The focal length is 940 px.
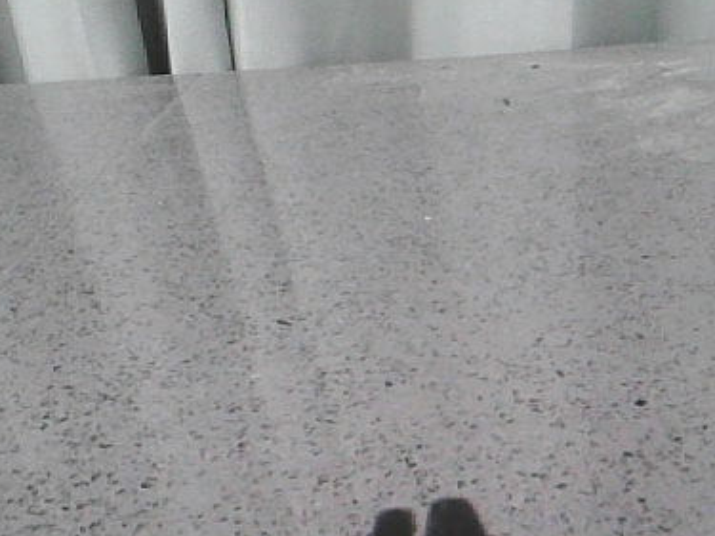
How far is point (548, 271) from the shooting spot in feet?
1.117

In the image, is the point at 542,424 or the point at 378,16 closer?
the point at 542,424

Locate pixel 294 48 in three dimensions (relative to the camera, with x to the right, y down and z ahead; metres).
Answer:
(-0.042, -0.148, 0.651)

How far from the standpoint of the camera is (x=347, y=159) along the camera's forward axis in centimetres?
47.7

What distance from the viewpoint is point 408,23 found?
64.3 centimetres

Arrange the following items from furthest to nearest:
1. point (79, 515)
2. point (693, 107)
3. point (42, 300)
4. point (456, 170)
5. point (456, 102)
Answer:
point (456, 102) → point (693, 107) → point (456, 170) → point (42, 300) → point (79, 515)

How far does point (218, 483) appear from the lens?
25.0 centimetres

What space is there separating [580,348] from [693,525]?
84mm

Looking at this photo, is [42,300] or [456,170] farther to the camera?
[456,170]

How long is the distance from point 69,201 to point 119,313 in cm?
13.1

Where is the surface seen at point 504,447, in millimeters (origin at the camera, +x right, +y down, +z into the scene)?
(40, 48, 250)

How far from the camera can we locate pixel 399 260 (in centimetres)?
36.4

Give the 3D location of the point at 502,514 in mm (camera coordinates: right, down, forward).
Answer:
(35, 60, 226)

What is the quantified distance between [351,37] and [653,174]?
0.294 metres

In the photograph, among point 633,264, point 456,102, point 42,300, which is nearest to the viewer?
point 633,264

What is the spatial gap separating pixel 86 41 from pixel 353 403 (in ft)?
1.524

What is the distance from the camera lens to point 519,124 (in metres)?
0.500

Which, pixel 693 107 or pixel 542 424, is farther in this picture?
pixel 693 107

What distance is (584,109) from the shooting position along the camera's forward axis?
20.17 inches

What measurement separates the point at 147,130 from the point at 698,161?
0.997 ft

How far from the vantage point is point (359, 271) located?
0.357 meters

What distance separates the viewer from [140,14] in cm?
67.1
